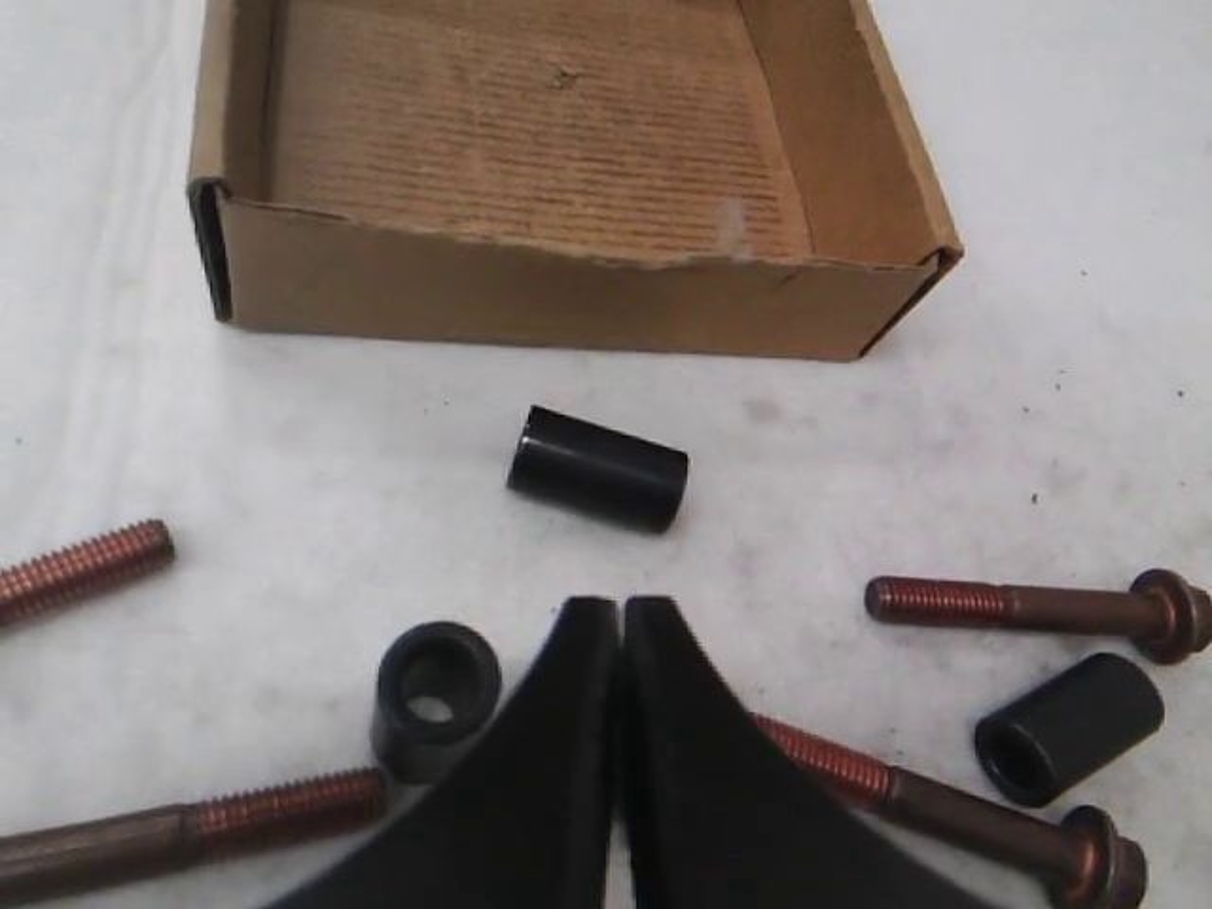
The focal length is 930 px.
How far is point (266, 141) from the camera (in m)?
0.213
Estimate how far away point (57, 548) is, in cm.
16.1
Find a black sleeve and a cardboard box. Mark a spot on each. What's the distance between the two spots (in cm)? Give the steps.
Black sleeve: at (597, 470), depth ≈ 18.0 cm
Cardboard box: at (570, 313), depth ≈ 19.7 cm
Gap across the image ≈ 3.3 cm
Depth gap = 19.7 - 18.0 = 1.7 cm
Distance = √(gap across the image² + depth gap²) = √(3.3² + 1.7²) = 3.7 cm
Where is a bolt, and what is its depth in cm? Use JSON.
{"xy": [949, 805], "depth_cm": 16.6}
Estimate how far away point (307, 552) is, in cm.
17.2
